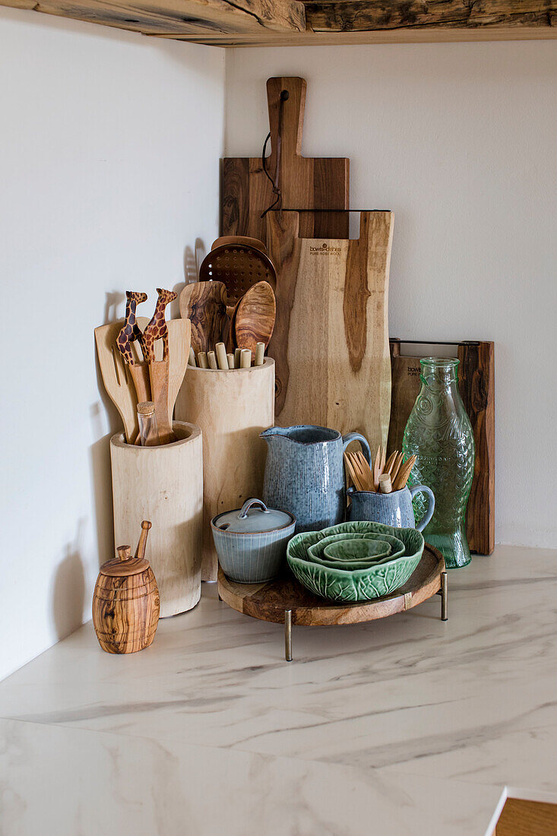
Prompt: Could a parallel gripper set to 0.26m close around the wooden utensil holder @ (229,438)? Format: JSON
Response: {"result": true}

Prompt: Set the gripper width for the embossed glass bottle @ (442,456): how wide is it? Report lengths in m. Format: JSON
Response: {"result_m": 0.10}

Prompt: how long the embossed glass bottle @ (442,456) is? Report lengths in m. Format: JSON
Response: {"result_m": 0.30}

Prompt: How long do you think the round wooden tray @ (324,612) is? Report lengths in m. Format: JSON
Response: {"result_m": 0.27}

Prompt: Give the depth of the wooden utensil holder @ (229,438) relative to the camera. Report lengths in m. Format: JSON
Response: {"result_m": 1.69}

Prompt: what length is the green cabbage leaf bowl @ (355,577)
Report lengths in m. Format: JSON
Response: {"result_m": 0.16}

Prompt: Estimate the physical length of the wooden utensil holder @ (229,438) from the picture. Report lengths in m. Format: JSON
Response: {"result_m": 0.29}

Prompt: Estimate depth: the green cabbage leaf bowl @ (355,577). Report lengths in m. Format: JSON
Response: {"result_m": 1.48}

